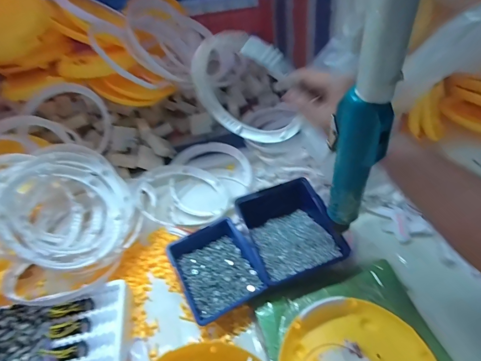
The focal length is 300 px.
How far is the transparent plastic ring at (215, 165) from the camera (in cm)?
66.3
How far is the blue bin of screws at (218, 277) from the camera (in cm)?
49.3
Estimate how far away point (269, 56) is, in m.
0.447
